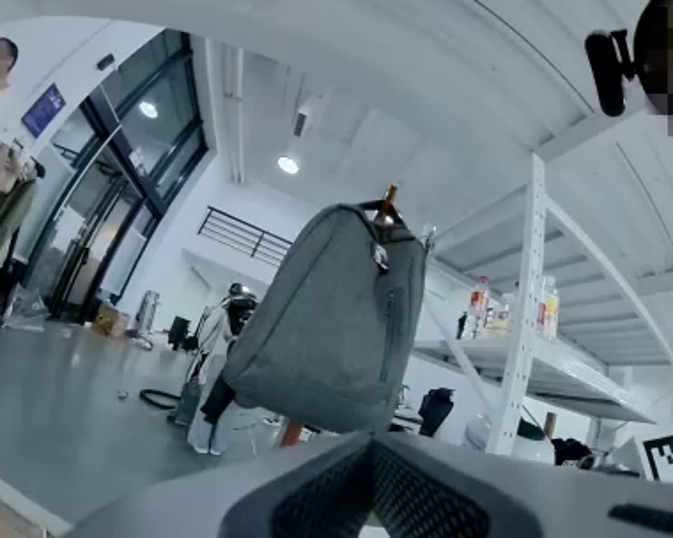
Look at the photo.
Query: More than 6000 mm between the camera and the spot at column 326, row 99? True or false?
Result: false
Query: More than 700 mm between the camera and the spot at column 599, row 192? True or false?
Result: true
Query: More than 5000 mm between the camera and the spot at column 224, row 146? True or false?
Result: true
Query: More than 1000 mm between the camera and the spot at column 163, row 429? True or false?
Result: true
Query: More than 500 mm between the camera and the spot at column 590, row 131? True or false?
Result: true
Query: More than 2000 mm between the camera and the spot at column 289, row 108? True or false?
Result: true
